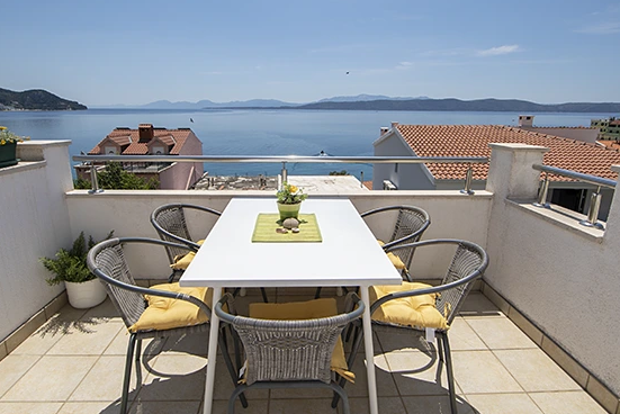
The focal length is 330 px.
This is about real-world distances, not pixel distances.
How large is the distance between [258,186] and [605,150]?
16.3 metres

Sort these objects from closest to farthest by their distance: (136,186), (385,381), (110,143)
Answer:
(385,381), (136,186), (110,143)

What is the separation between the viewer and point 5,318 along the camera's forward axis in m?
2.15

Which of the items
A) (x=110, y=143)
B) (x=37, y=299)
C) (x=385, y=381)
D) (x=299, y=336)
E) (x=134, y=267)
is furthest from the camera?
(x=110, y=143)

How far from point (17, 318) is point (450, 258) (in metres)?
3.43

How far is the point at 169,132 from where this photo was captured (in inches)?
1008

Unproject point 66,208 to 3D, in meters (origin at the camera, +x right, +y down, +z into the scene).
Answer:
(-2.13, 0.01, 2.79)

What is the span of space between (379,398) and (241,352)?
0.84 meters

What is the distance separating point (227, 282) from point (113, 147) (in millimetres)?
21378

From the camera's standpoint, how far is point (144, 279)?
297 cm

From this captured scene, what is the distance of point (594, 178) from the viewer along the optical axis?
2033 mm

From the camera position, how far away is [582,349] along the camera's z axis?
2.04 meters

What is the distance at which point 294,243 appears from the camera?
5.99 ft

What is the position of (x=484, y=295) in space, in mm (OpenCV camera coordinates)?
(1541, 774, 3011)

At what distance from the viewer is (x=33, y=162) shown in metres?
2.47

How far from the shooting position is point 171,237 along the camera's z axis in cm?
225

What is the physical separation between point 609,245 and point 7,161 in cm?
384

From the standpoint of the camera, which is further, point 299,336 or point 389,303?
point 389,303

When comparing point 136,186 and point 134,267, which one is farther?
point 136,186

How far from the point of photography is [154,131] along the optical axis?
81.2ft

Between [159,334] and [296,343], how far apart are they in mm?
804

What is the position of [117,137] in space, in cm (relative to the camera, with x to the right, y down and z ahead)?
(-1315, -476, 2155)

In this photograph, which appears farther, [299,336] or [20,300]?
[20,300]
